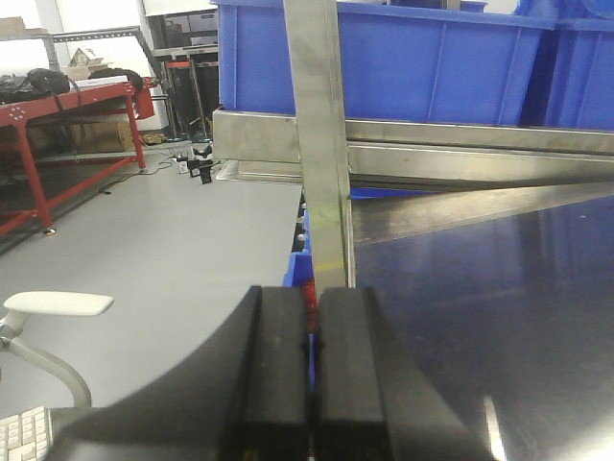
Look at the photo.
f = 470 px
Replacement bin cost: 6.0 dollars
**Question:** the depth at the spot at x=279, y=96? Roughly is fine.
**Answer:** The spot at x=279, y=96 sits about 2 ft away.

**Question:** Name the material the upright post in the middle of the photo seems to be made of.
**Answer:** metal

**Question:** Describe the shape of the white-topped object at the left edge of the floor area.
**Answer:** flat top with a curved stem

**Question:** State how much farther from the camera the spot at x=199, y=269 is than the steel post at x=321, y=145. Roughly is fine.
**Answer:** Roughly 5 ft farther from the camera.

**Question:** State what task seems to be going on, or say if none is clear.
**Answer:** no clear task is visible

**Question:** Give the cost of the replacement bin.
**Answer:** 6.0 dollars

